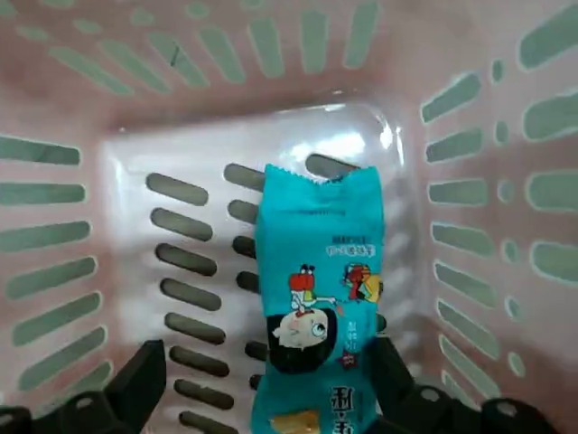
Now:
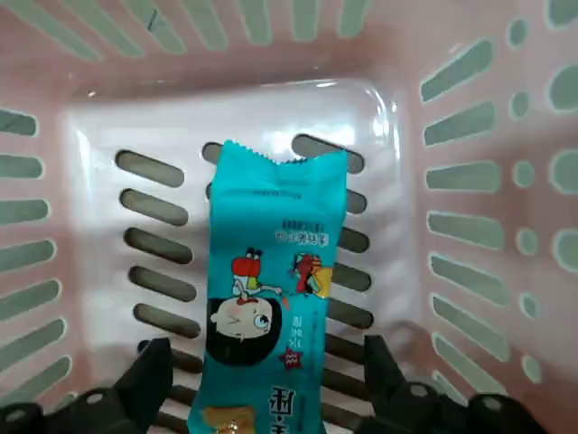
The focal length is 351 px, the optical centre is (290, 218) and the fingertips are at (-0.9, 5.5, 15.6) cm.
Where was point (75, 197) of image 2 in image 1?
[112, 217]
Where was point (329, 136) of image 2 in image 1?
[339, 154]
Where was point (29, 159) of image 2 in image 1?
[74, 186]
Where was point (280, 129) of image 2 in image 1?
[294, 150]
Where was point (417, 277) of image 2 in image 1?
[425, 282]
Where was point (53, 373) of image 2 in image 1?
[96, 376]
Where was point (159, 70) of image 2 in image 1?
[183, 101]
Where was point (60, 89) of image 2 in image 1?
[97, 122]
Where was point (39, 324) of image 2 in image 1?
[83, 332]
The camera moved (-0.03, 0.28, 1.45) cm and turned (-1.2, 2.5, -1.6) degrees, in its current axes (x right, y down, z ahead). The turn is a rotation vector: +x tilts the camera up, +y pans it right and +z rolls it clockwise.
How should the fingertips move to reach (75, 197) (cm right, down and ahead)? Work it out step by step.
In image 1: (112, 217)
Lens distortion: small, but there's too little parallax to triangulate reliably
Depth by eye ≈ 15.6 cm
Right of the camera = (x - centre x) * depth / focal length = (75 - 290) * 15.6 / 351 = -9.6 cm
Down from the camera = (y - centre y) * depth / focal length = (197 - 218) * 15.6 / 351 = -0.9 cm
From the fingertips = (right, down, depth) - fingertips = (-9.6, -0.9, 15.6) - (-0.9, 5.5, 15.6) = (-8.7, -6.4, 0.0) cm
If I closed now, would that point be between the fingertips? no
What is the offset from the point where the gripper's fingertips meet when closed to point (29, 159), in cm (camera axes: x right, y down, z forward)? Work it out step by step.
In image 1: (74, 186)
Lens distortion: small
Corrected for the turn = (74, 186) rotated by (1.2, -2.5, 1.6) degrees = (53, 171)
Shift in x = 53 - 29 = 24 px
Pixels from centre = 53 - 290 = -237 px
Depth = (focal length * move right - pixels from centre * move ahead) / shift = (351 * (-0.03) - (-237) * 1.45) / 24 = (-10.53 - (-343.65)) / 24 = 333.12 / 24 = 13.9 cm
Right of the camera ≈ -10.5 cm
Down from the camera ≈ -2.4 cm
From the fingertips = (right, down, depth) - fingertips = (-10.5, -2.4, 13.9) - (-0.9, 5.5, 15.6) = (-9.6, -7.9, -1.7) cm
If I closed now, would that point be between the fingertips? no
